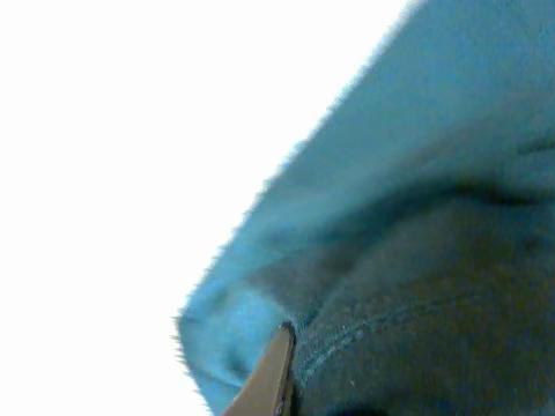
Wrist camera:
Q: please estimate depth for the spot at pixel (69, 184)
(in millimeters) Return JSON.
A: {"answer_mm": 271}
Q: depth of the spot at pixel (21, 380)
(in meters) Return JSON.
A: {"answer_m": 0.289}
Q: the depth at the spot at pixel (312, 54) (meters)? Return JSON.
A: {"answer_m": 0.208}
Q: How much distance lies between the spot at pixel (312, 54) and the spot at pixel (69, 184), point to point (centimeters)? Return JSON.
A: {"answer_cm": 18.8}
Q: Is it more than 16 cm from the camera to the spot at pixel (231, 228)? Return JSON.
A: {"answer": true}
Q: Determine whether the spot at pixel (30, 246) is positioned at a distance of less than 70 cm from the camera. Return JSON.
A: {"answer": true}
